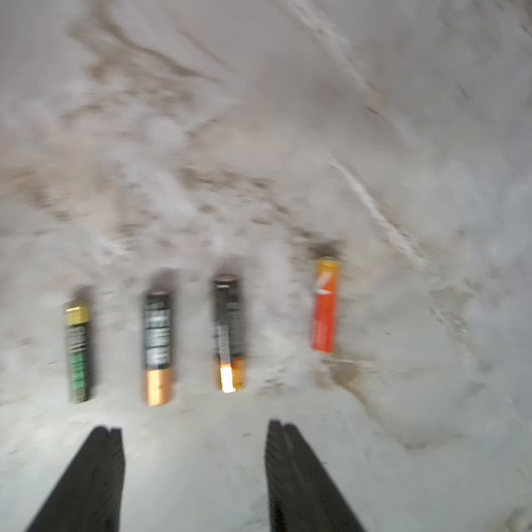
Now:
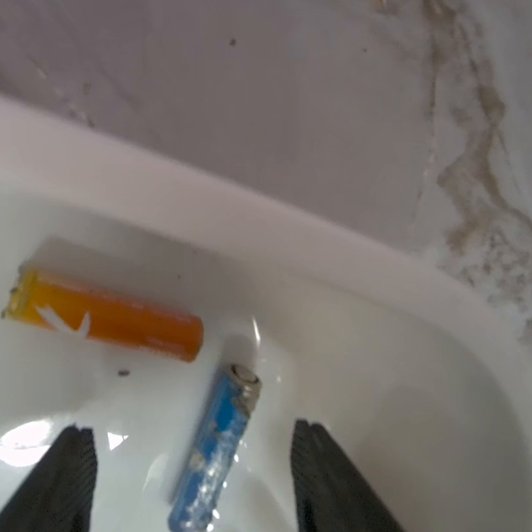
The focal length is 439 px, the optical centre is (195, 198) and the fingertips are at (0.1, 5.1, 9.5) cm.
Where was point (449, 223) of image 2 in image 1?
[86, 61]
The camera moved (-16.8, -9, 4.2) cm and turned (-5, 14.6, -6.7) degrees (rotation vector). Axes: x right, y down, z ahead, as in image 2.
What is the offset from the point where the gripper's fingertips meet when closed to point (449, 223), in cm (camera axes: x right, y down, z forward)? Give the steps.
Match in image 1: (86, 61)
Lens distortion: small
Without the rotation = (86, 61) rotated by (5, -14.6, 6.7) degrees = (-28, -20)
Parallax in x = -28 − 449 = -477 px
Pixels from centre = -28 − 195 = -223 px
Depth = (focal length × move right − pixels from centre × move ahead) ÷ parallax = (439 × (-16.8) − (-223) × 4.2) ÷ (-477) = (-7375.2 − (-936.6)) ÷ (-477) = -6438.6 ÷ (-477) = 13.5 cm
Right of the camera = (x − centre x) × depth ÷ focal length = (449 − 195) × 13.5 ÷ 439 = 7.8 cm
Down from the camera = (y − centre y) × depth ÷ focal length = (223 − 198) × 13.5 ÷ 439 = 0.8 cm
From the fingertips = (right, down, depth) − fingertips = (7.8, 0.8, 13.5) − (0.1, 5.1, 9.5) = (7.7, -4.3, 4.0) cm
Between the fingers? no
